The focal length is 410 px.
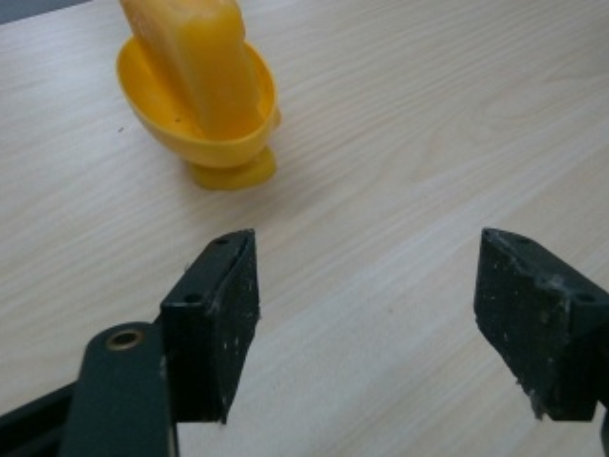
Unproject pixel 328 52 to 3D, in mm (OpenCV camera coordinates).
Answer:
(21, -147, 344)

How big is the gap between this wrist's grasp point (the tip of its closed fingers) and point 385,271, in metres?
0.107

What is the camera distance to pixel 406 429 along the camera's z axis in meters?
0.170

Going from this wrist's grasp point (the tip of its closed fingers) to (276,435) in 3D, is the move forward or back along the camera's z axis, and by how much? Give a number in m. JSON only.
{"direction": "forward", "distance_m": 0.059}

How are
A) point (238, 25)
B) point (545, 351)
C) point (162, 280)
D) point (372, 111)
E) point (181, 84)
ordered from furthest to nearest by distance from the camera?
1. point (372, 111)
2. point (162, 280)
3. point (181, 84)
4. point (238, 25)
5. point (545, 351)

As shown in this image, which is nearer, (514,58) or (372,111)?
(372,111)

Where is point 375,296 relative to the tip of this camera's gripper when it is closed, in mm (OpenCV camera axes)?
(18, 27, 95)

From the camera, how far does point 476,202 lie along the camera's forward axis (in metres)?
0.241

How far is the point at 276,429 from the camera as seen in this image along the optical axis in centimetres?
17.3

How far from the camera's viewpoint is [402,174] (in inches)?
10.13

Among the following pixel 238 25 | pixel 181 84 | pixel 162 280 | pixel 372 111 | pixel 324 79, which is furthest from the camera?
pixel 324 79

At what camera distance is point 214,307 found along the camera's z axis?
7.2 cm

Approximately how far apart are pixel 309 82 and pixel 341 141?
0.071 metres

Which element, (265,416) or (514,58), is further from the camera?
(514,58)

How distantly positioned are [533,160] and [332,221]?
143mm

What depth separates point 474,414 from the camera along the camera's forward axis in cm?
17.2

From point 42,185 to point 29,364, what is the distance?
0.384 ft

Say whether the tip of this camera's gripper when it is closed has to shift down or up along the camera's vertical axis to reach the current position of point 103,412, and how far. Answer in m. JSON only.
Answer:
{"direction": "down", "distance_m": 0.016}

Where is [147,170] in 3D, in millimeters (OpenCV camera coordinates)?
(-98, -37, 267)

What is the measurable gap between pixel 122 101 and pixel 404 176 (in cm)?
21.2

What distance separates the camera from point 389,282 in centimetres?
21.2

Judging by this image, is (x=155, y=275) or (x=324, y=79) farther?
(x=324, y=79)

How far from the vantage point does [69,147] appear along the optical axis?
0.284m

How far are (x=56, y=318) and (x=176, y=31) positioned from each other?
146 millimetres

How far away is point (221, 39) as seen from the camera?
171 millimetres

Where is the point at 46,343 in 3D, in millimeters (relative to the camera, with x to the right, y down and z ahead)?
(-119, 54, 200)
